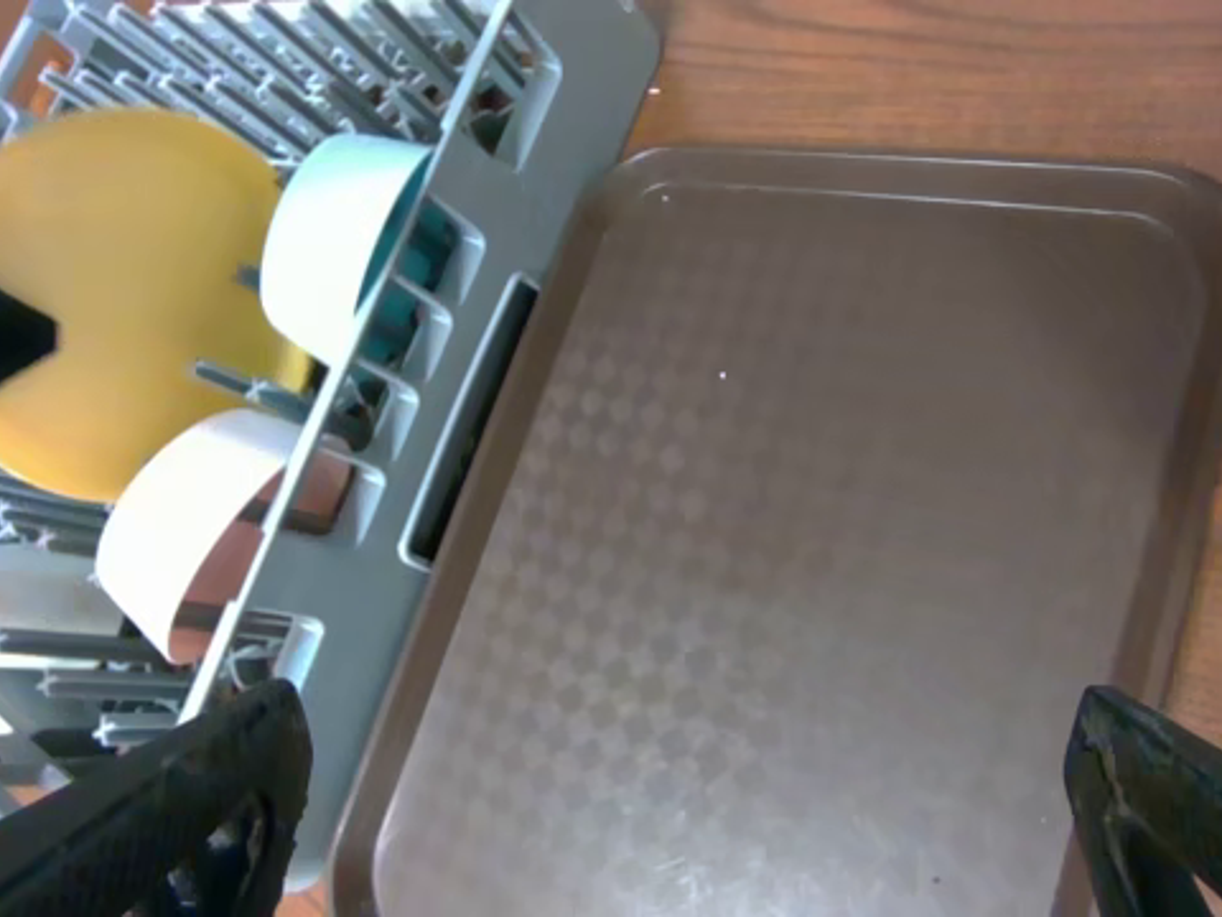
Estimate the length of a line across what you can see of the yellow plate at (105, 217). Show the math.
Actual size ≈ 14.3 cm
Edges: (84, 116), (145, 460)
Apparent size = √((145 - 84)² + (460 - 116)²) = 349 px
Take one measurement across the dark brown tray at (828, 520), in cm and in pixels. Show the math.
Actual size ≈ 30.3 cm
Edges: (474, 468), (1172, 647)
Apparent size = √((1172 - 474)² + (647 - 468)²) = 721 px
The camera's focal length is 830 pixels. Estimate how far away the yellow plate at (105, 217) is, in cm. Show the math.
Distance = focal length · actual size / apparent size = 830 · 14.3 / 349 = 34.0 cm
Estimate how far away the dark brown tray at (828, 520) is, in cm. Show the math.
Distance = focal length · actual size / apparent size = 830 · 30.3 / 721 = 34.9 cm
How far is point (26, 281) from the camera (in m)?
0.327
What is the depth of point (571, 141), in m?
0.415
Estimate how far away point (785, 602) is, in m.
0.331
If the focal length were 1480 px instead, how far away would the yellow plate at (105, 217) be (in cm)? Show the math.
Distance = focal length · actual size / apparent size = 1480 · 14.3 / 349 = 60.6 cm
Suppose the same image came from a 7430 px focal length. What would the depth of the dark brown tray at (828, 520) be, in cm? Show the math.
Distance = focal length · actual size / apparent size = 7430 · 30.3 / 721 = 312.2 cm
